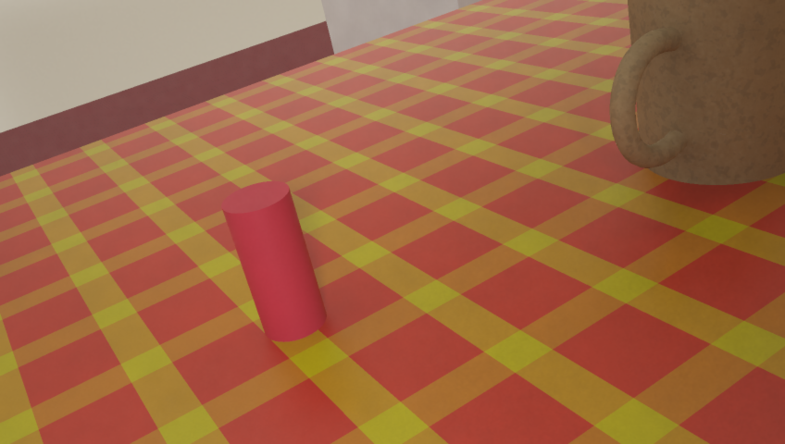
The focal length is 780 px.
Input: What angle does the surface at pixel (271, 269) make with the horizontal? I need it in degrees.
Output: 90
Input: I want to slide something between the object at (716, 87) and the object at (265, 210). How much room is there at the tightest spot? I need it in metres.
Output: 0.132
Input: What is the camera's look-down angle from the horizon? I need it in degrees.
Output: 26
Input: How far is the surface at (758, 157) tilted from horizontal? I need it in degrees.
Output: 89
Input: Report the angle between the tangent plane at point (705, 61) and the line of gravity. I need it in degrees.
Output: 1
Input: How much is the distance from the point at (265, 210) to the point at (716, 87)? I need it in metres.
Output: 0.192
